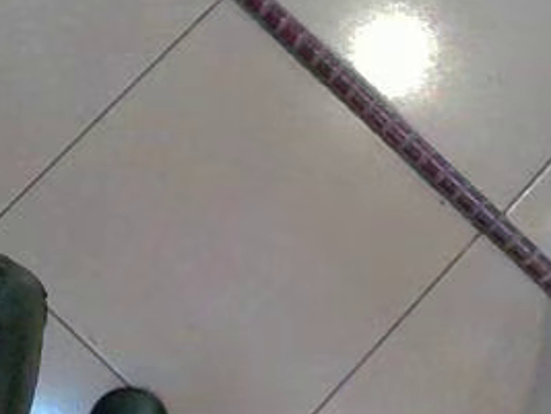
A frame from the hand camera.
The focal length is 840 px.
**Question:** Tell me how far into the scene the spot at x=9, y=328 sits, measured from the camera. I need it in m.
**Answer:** The depth is 0.088 metres.

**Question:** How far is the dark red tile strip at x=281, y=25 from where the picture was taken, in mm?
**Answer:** Somewhere near 690 millimetres.

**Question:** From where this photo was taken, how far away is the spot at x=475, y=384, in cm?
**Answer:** I'd estimate 65.8 centimetres.

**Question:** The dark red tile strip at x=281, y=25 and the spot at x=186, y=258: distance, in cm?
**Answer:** The distance is about 20.4 centimetres.

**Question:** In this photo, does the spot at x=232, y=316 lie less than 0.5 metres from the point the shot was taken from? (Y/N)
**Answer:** N.

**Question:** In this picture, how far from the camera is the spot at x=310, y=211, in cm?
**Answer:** Looks like 66.5 centimetres.

